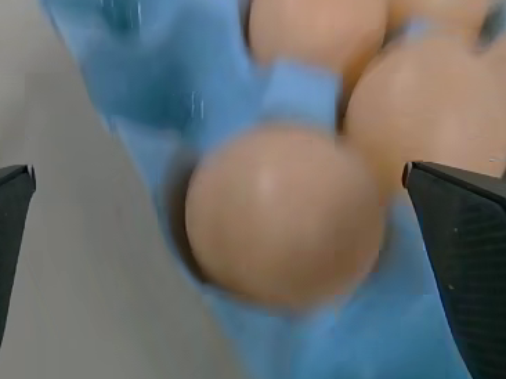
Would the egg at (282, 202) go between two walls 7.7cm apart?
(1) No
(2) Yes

2

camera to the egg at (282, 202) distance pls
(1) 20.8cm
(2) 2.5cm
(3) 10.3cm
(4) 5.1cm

3

